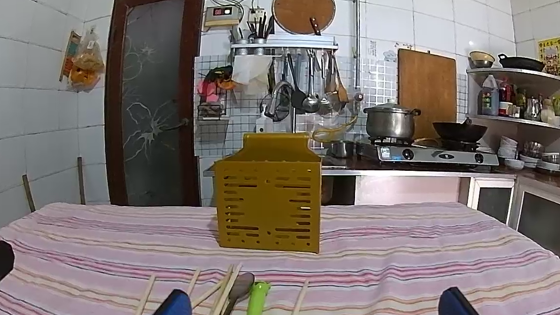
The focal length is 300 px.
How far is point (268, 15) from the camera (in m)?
1.487
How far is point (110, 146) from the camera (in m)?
1.574
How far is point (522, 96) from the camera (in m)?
1.573
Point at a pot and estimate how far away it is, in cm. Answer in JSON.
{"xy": [386, 121], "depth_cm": 135.2}
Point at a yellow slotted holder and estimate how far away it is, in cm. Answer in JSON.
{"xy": [267, 187], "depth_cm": 41.3}
